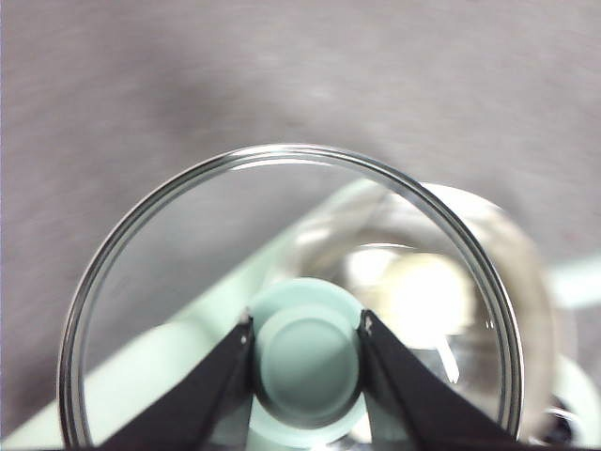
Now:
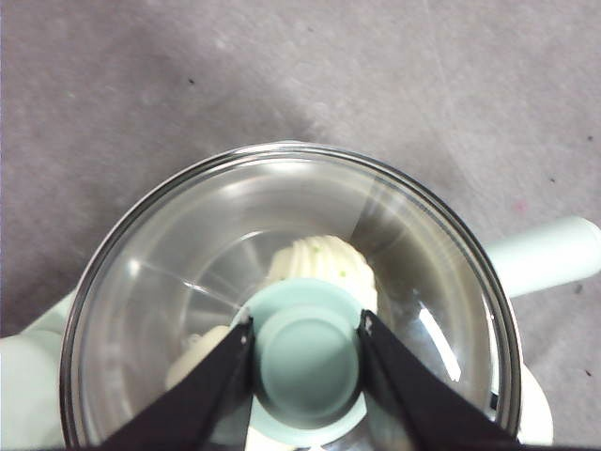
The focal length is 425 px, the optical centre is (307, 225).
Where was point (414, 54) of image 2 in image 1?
[482, 102]
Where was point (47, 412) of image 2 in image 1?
hidden
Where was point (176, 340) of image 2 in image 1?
hidden
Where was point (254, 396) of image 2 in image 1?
moved
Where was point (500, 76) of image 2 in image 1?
[555, 125]
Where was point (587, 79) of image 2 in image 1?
out of view
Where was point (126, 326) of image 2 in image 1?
hidden
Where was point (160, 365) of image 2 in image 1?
hidden
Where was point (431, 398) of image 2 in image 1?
on the gripper
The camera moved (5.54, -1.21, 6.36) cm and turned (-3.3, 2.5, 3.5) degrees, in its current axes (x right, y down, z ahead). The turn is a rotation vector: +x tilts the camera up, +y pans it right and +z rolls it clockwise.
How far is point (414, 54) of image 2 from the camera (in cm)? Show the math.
Same point in image 1: (482, 102)
Lens distortion: small
Corrected for the turn = (482, 102) rotated by (3.3, -2.5, -3.5) degrees = (455, 67)
Shift in x = 455 - 414 = 41 px
Pixels from centre = 455 - 307 = 148 px
Depth = (focal length · move right - pixels from centre · move ahead) / shift = (425 · 5.54 - 148 · 6.36) / 41 = (2354.5 - 941.28) / 41 = 1413.22 / 41 = 34.5 cm
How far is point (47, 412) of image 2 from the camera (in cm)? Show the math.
Same point in image 1: hidden, so can't triangulate
Estimated depth ≈ 19.8 cm
